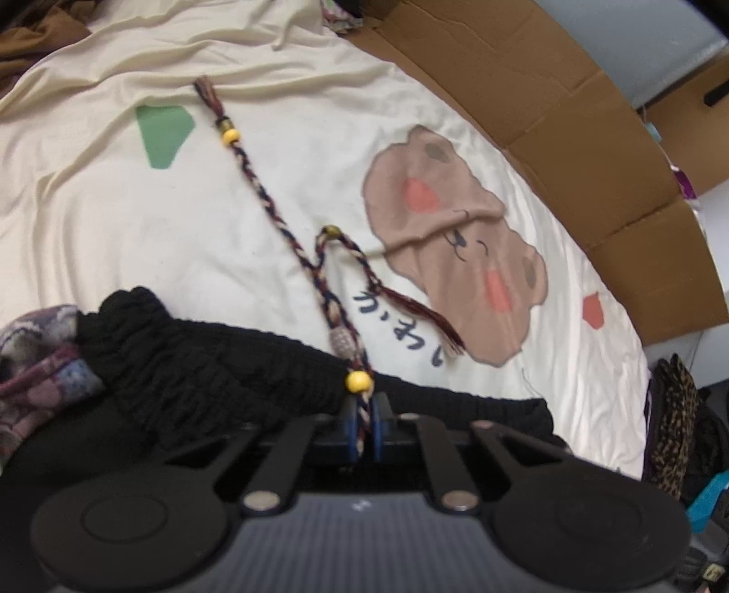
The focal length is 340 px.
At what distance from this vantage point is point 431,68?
0.409m

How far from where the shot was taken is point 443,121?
0.311 meters

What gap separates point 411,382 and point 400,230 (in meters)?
0.103

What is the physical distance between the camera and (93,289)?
0.122m

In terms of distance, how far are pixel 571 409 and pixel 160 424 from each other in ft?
1.086

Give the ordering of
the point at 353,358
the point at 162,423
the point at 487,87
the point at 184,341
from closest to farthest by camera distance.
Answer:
the point at 162,423 → the point at 184,341 → the point at 353,358 → the point at 487,87

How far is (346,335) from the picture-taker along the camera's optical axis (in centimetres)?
17.0

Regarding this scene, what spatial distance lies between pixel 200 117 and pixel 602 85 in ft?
1.588

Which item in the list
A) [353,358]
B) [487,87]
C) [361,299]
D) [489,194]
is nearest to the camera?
[353,358]

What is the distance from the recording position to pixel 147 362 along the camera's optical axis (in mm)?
105

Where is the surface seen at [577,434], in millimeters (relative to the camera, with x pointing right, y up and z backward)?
(214, -111, -271)

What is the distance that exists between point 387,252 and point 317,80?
171 mm

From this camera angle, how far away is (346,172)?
0.718 ft

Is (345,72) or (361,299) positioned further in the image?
(345,72)

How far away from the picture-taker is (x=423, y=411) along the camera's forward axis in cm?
17.1

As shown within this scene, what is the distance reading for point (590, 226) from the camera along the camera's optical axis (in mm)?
420

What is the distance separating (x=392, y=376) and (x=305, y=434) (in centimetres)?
9.6

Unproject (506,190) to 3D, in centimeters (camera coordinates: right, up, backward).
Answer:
(16.1, 14.6, -32.9)

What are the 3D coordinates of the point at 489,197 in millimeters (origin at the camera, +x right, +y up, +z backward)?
(127, 124, -302)

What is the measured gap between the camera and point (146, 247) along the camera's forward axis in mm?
141

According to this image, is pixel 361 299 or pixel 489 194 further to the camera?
pixel 489 194

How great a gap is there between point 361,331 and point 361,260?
4.2cm

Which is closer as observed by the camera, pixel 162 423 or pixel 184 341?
pixel 162 423
